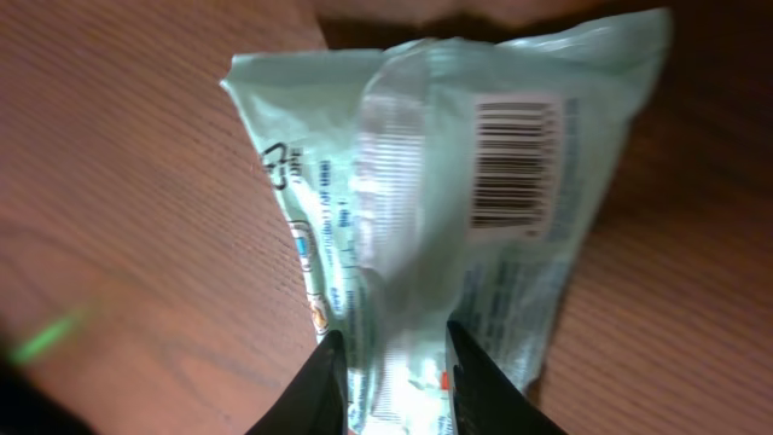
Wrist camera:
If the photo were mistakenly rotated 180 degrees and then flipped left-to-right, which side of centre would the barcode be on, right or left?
Right
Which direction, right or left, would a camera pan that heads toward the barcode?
Right
